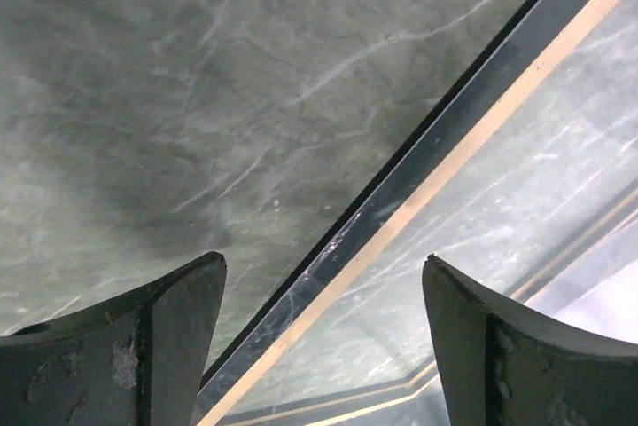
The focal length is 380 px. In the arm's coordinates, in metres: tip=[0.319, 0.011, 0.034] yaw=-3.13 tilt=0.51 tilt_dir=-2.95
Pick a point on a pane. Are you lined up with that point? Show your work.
Pane: at (600, 141)
Spot straight below the gripper: (293, 215)
Offset right in the image ≈ 0.231 m
Offset up in the image ≈ -0.035 m (measured in the arm's xy plane; from this camera angle, the point appears above the landing spot)
Image right, in the arm's axes = (cos(yaw), sin(yaw)) = (cos(-3.13), sin(-3.13)) = (-1.000, -0.012)
Image up, in the arm's axes = (-sin(yaw), cos(yaw)) = (0.012, -1.000)
Move = offset right · image right + offset up · image up = 0.231 · (-1.000, -0.012) + (-0.035) · (0.012, -1.000) = (-0.231, 0.032) m
Target = tip + move = (0.319, 0.011) + (-0.231, 0.032) = (0.088, 0.043) m
Length of the move = √((-0.231)² + 0.032²) = 0.233 m
Lined up (within 0.02 m)? 0.233 ≥ 0.02, so no
